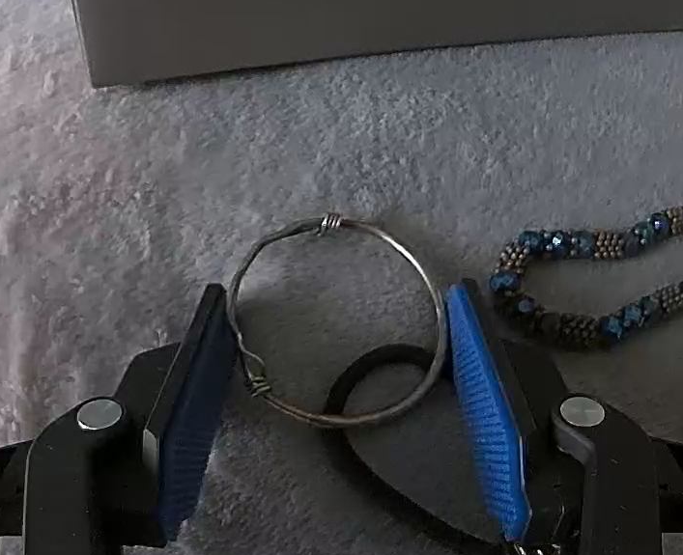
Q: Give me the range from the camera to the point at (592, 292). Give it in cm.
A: Close to 13.4 centimeters.
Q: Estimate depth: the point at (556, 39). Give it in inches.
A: The point at (556, 39) sits about 7.8 inches away.
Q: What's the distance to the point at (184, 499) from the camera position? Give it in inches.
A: Depth: 3.0 inches.
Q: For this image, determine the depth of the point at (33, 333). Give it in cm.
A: Maybe 11.3 centimeters.
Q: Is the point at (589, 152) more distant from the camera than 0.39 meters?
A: No.
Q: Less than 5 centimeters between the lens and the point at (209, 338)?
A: No.
